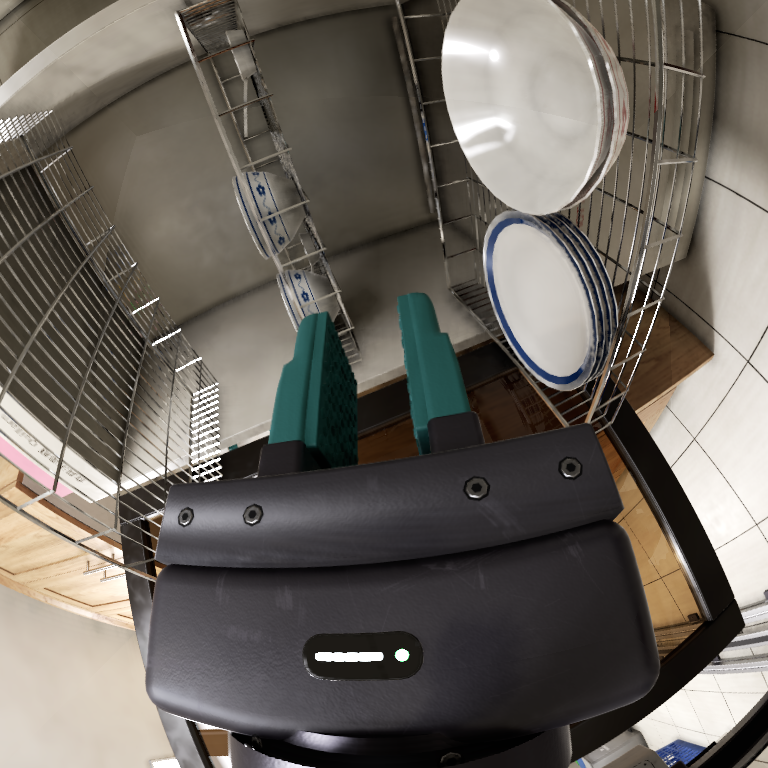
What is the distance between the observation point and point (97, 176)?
1.495 ft

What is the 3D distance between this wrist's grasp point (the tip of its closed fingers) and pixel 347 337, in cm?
44.9

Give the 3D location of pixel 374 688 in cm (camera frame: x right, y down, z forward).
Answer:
(-0.1, 4.5, 4.1)

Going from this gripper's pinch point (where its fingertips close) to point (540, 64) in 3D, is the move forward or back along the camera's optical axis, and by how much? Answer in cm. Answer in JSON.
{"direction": "forward", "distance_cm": 5.9}

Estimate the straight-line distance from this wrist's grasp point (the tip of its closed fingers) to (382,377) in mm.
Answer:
381

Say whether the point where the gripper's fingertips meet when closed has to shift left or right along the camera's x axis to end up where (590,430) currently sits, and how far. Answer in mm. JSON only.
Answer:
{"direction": "right", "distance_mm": 43}

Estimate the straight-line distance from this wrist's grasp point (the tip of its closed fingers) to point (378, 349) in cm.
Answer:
41.0

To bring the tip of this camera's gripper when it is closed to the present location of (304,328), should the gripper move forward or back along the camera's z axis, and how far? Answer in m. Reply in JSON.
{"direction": "back", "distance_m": 0.018}

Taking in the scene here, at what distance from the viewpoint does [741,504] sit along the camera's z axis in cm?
56.6

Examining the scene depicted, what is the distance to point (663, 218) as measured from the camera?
467 mm

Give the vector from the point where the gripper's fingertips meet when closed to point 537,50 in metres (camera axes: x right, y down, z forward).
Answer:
(0.120, -0.239, 0.048)

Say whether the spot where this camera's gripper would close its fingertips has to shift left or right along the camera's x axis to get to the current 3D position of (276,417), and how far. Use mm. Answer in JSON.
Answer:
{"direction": "left", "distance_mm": 24}

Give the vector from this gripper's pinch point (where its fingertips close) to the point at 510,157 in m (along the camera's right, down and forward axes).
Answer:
(0.113, -0.182, 0.132)

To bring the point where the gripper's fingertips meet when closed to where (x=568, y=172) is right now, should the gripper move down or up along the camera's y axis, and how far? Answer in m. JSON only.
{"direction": "up", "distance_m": 0.144}

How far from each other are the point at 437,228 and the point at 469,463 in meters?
0.785

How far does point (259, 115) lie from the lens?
0.510m

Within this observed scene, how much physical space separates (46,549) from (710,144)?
1.874m

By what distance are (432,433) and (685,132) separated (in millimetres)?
690

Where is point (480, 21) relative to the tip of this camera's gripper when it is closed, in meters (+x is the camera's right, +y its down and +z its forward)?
(0.076, -0.260, 0.042)

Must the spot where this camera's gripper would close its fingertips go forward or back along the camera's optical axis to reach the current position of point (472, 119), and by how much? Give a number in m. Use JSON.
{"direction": "forward", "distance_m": 0.130}
